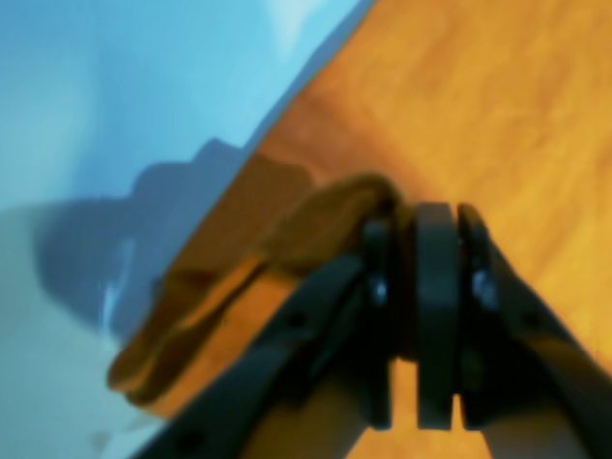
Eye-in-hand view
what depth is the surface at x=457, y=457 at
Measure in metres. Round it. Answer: 0.20 meters
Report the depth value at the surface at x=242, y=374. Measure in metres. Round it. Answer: 0.08 meters
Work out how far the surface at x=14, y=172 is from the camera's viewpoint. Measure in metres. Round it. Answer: 0.15 meters
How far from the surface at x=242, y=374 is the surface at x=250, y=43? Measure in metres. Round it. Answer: 0.11 meters
